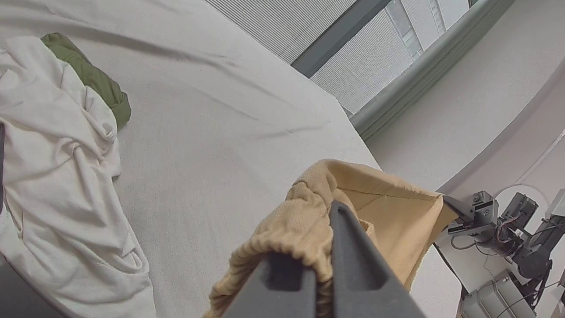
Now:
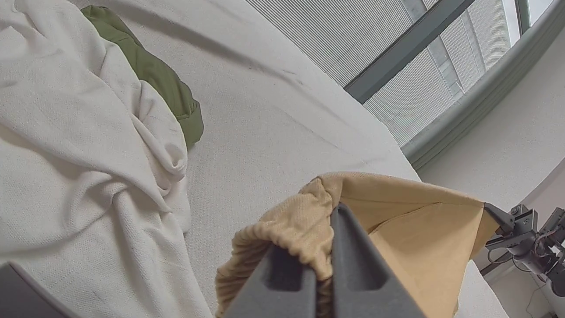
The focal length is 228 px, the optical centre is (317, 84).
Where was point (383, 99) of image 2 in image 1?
[335, 68]
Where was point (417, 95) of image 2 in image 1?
[365, 67]
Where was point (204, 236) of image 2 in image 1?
[129, 179]
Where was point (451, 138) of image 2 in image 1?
[400, 107]
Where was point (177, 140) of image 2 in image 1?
[109, 121]
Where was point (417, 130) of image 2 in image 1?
[367, 100]
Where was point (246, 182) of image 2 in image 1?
[163, 147]
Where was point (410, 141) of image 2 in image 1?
[359, 110]
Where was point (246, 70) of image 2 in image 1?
[174, 61]
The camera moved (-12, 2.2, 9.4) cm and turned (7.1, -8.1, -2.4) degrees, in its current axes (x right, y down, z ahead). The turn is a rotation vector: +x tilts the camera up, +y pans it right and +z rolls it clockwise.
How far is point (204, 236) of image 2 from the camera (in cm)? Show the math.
In image 1: (129, 179)
Lens distortion: too large to triangulate
Depth by eye ≈ 14.2 cm
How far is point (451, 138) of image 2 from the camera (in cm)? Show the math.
In image 1: (400, 107)
Lens distortion: too large to triangulate
Depth by eye ≈ 175.8 cm
